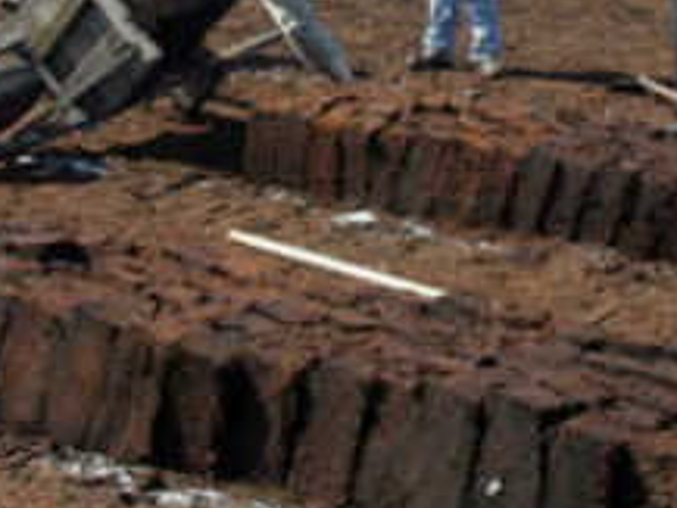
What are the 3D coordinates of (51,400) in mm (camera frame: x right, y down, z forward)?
(-828, 420, 4832)

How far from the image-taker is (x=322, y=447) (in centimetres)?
451

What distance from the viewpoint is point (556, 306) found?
624cm

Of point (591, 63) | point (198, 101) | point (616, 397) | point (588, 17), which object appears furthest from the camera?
point (588, 17)

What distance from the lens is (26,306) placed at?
188 inches

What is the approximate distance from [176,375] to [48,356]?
0.43 metres

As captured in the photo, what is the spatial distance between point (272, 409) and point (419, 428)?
44 centimetres

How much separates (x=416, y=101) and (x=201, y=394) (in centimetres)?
334

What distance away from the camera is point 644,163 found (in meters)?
6.92

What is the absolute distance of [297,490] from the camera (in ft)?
15.0

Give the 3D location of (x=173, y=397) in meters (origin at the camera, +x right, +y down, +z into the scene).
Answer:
(-0.46, 0.39, 4.63)

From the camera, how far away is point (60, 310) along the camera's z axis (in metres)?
4.71

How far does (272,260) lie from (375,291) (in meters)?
1.23

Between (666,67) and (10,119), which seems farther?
(666,67)

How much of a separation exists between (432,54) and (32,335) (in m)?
5.99

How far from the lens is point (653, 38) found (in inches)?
505

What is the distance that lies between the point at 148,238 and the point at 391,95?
157 cm

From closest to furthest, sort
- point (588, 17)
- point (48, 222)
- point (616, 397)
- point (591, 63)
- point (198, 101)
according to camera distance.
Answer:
point (616, 397) < point (48, 222) < point (198, 101) < point (591, 63) < point (588, 17)

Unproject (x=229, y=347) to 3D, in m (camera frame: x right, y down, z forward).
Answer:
(-0.30, 0.25, 4.54)

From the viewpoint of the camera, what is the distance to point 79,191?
24.7ft

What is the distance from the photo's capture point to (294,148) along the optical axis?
25.2 ft

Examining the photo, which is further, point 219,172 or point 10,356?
point 219,172

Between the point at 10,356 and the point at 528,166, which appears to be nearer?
the point at 10,356
